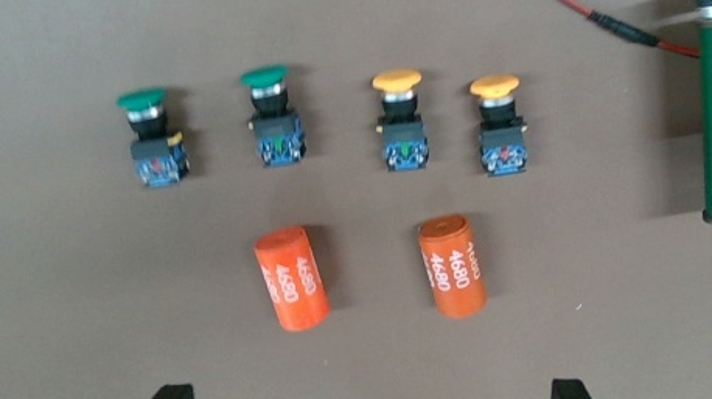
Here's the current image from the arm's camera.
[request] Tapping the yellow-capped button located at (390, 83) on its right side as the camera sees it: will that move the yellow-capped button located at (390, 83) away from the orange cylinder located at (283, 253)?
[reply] no
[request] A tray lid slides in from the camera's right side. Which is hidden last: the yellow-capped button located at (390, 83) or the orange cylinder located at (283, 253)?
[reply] the orange cylinder
